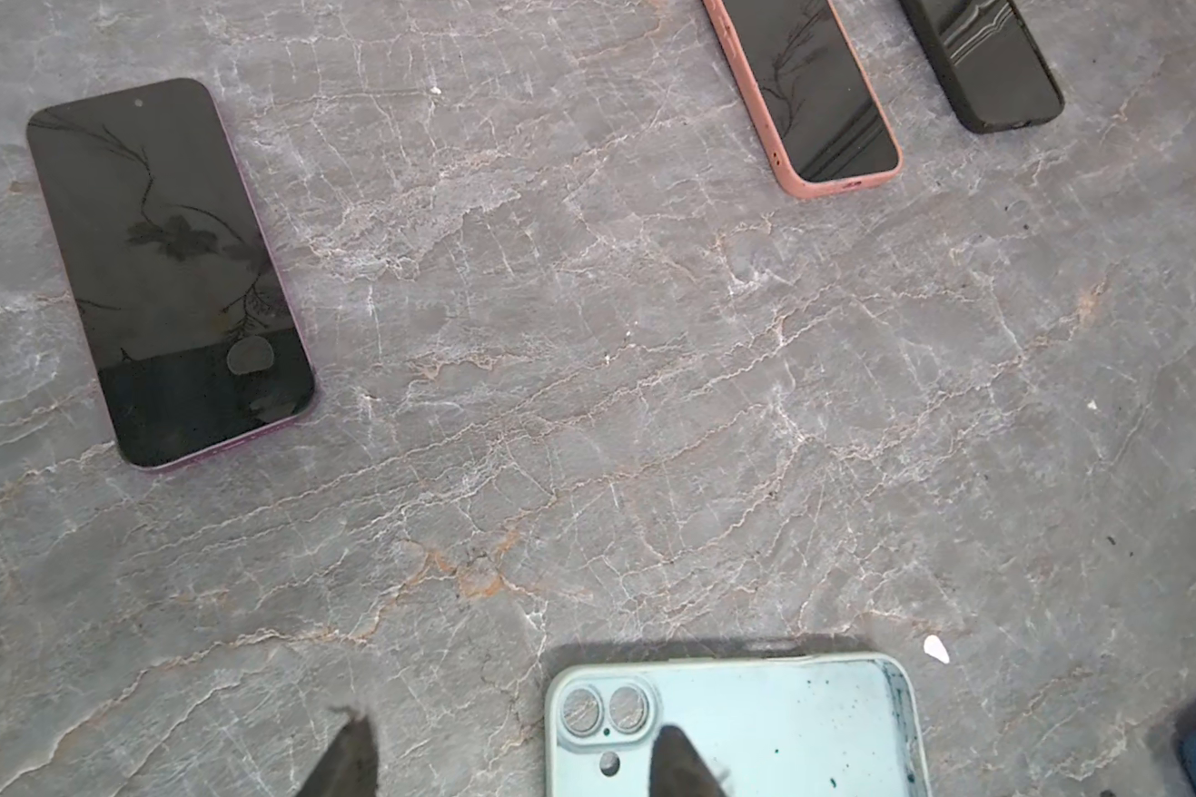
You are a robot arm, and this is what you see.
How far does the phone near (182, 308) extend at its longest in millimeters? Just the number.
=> 147
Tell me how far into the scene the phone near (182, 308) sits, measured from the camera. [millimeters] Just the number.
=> 231
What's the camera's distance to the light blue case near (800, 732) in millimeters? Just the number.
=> 236
